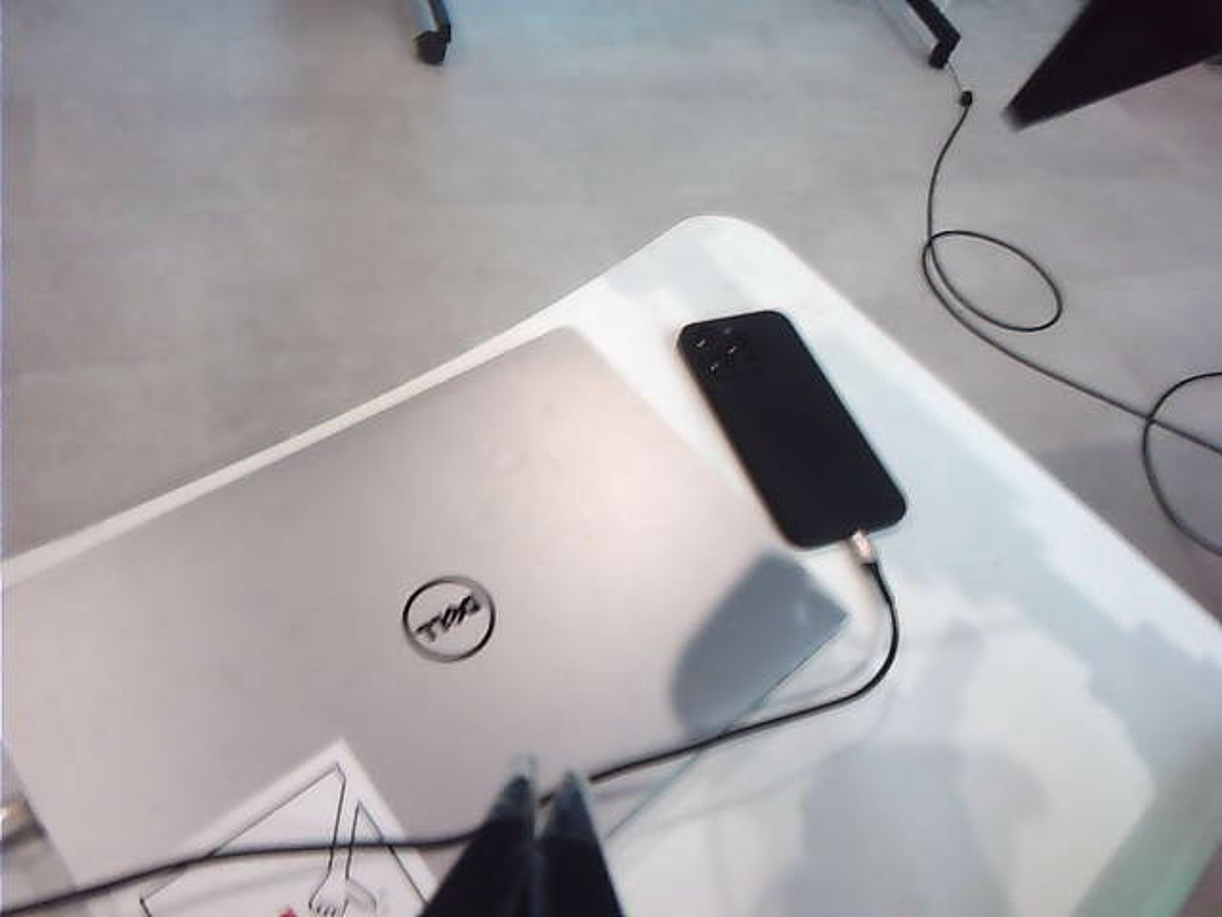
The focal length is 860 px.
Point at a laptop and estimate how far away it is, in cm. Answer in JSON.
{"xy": [503, 568], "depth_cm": 40.4}
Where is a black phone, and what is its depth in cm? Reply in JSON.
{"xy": [812, 467], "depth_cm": 48.3}
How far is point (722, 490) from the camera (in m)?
0.456
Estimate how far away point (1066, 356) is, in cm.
165.8
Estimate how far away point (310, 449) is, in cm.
41.9
